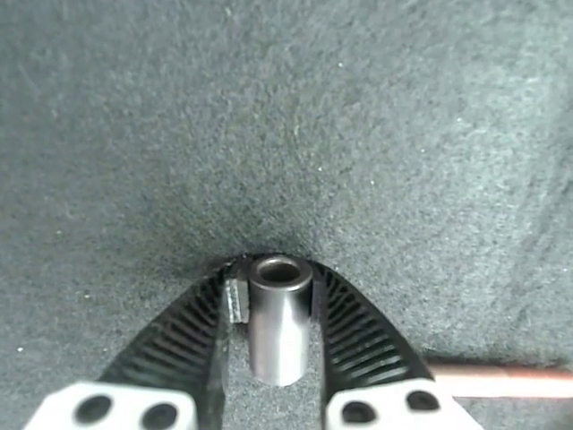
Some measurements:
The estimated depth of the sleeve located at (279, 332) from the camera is 11.8 centimeters.
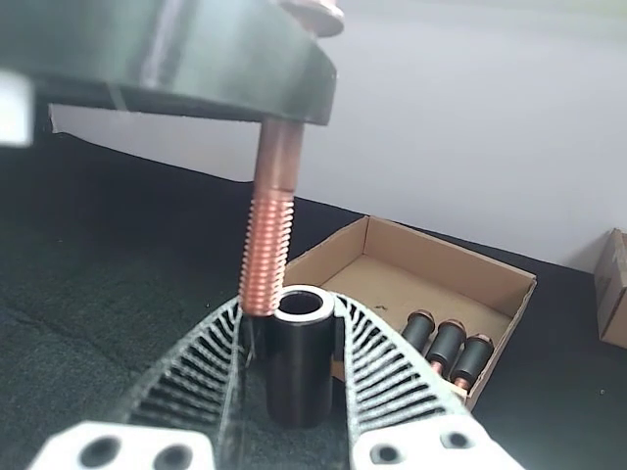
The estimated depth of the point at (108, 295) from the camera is 37.2 centimeters.
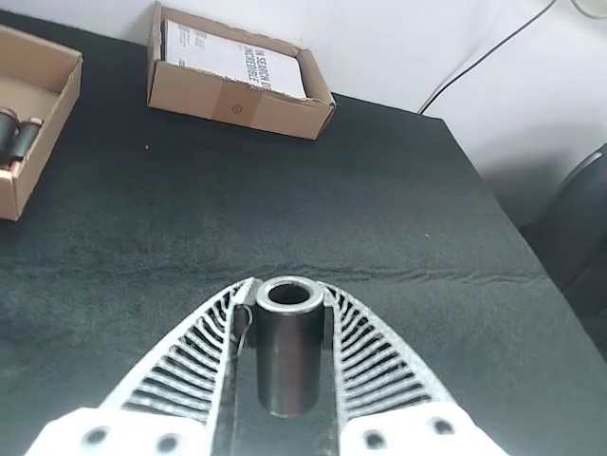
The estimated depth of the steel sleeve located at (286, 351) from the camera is 12.0 centimeters.
